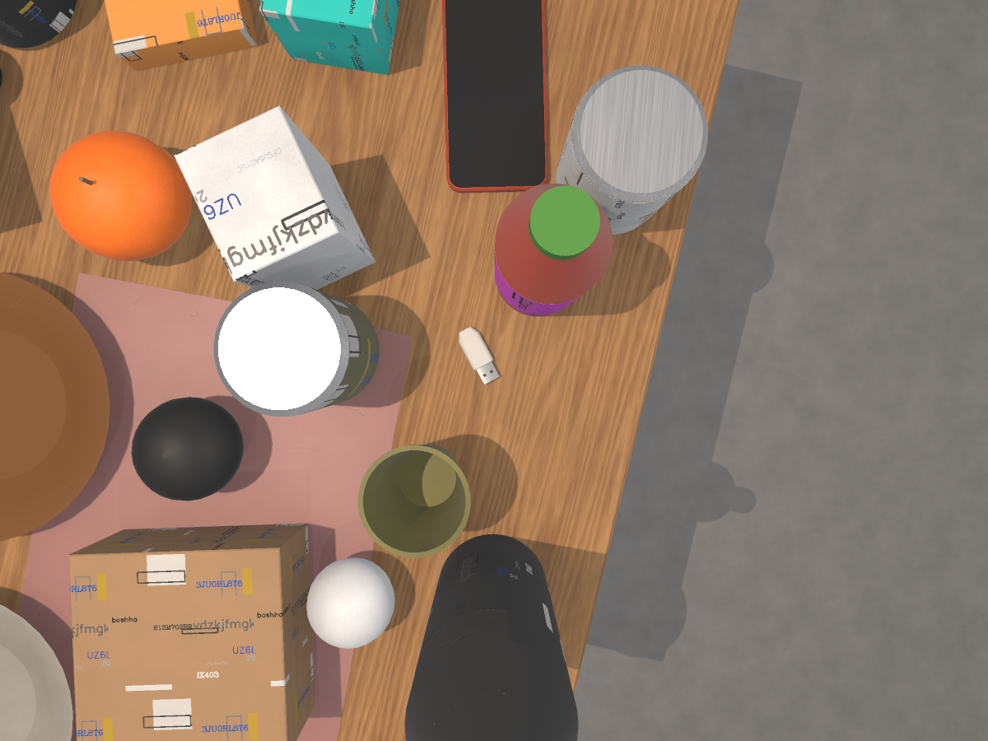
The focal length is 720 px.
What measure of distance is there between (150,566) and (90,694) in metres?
0.086

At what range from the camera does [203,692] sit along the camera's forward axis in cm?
43.3

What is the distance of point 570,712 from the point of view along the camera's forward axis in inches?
12.01

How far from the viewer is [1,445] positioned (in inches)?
19.39

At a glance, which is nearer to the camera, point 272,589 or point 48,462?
point 272,589

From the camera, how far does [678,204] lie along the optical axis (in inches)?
19.46

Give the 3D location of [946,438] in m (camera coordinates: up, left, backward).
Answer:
(-0.133, -0.883, -1.397)

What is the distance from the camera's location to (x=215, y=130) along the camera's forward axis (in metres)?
0.493

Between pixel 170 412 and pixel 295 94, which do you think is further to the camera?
pixel 295 94

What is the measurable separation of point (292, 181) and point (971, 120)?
1495mm

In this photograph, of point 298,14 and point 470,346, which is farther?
point 470,346

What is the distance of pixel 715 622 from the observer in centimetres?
140.3

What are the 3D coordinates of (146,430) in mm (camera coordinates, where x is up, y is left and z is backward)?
(-36, 212, -437)

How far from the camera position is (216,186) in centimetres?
37.6

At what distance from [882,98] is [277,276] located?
1.395 m

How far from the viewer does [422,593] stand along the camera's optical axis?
1.636ft

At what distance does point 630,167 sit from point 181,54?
12.53 inches
